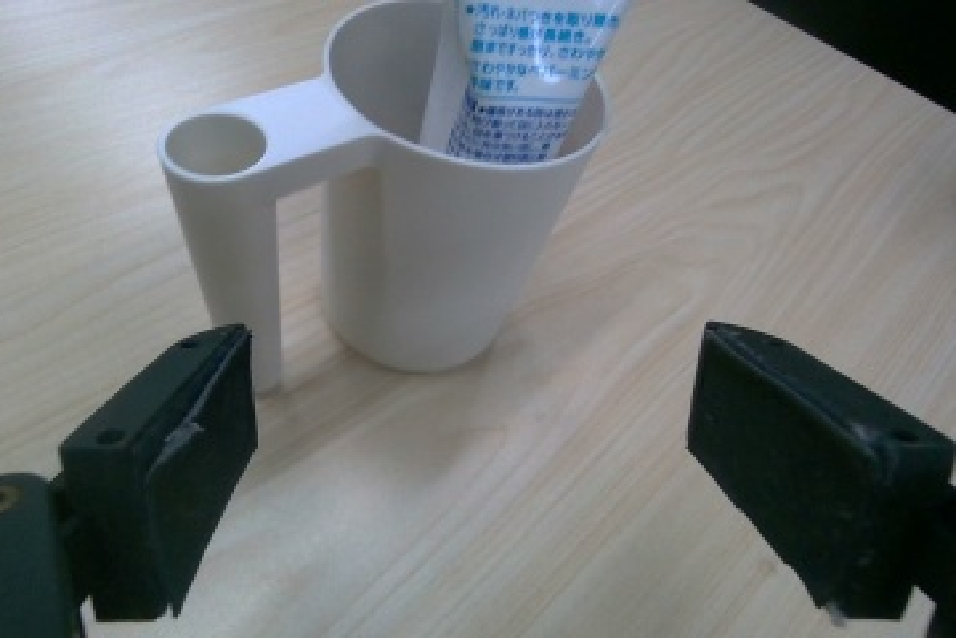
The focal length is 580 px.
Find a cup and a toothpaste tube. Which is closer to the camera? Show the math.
Cup: at (439, 219), depth ≈ 13.9 cm
Toothpaste tube: at (524, 46), depth ≈ 11.9 cm
Depths: 11.9 < 13.9
Closer to the camera: toothpaste tube
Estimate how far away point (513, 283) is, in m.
0.176
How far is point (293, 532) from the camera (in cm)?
16.9
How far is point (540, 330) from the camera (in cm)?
22.7
